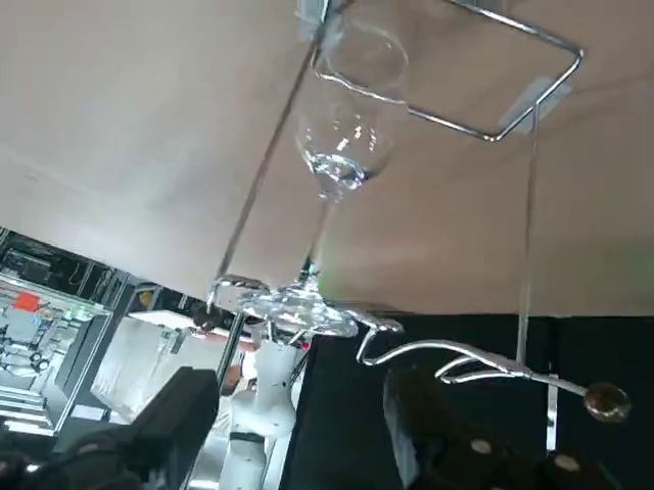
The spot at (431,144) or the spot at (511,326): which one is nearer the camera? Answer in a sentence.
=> The spot at (431,144) is closer to the camera.
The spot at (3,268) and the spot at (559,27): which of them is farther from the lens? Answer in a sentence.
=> I think the spot at (3,268).
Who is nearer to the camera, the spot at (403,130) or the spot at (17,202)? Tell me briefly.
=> Looks like the spot at (403,130).
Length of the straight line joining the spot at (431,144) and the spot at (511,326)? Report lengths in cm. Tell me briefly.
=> Somewhere around 71.8 cm.
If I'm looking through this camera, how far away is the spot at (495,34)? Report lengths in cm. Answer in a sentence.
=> It's about 29.7 cm away.
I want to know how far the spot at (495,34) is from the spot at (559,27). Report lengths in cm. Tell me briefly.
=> Close to 4.3 cm.
